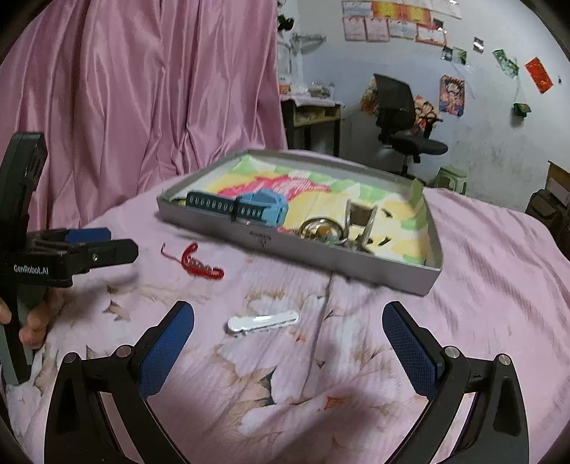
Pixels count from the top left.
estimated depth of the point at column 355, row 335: 0.142 m.
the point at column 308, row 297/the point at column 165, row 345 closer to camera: The point at column 165, row 345.
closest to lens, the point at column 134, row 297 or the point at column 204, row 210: The point at column 134, row 297.
